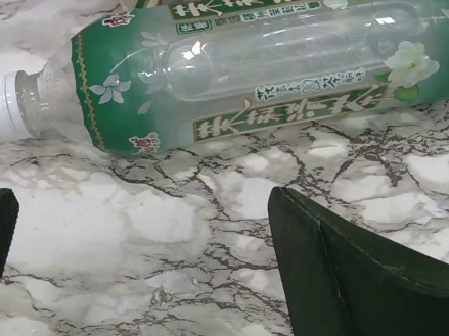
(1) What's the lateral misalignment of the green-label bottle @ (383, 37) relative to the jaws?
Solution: 3.7 inches to the right
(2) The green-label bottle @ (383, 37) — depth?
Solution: 6.8 inches
